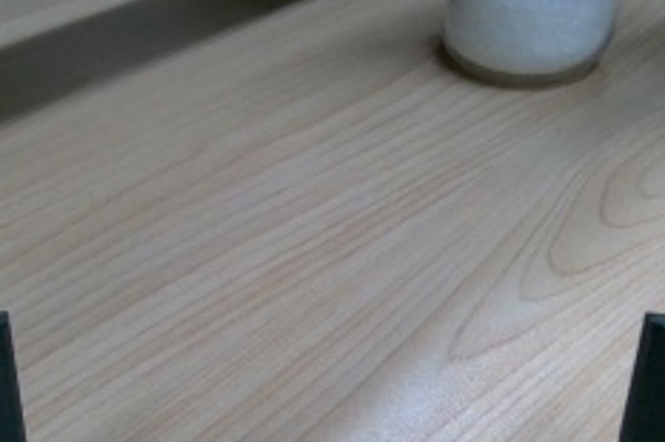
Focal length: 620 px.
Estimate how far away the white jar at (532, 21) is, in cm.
18.7
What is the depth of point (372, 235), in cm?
15.2
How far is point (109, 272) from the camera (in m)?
0.147
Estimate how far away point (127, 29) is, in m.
0.260
